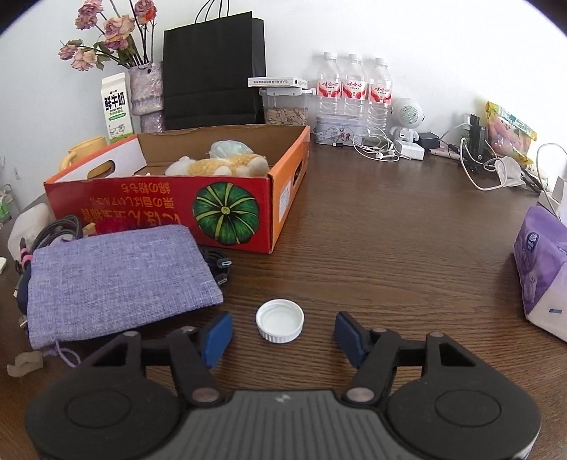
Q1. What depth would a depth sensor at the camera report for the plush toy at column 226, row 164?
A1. roughly 25.0 cm

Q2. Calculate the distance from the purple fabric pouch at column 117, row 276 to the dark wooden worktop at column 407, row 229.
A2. roughly 27.3 cm

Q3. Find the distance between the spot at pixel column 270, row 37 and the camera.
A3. roughly 50.5 cm

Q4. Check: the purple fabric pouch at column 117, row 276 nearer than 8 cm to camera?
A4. nope

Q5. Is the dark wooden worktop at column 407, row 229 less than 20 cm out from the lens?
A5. nope

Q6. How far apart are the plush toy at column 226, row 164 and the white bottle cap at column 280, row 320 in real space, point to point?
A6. roughly 16.8 cm

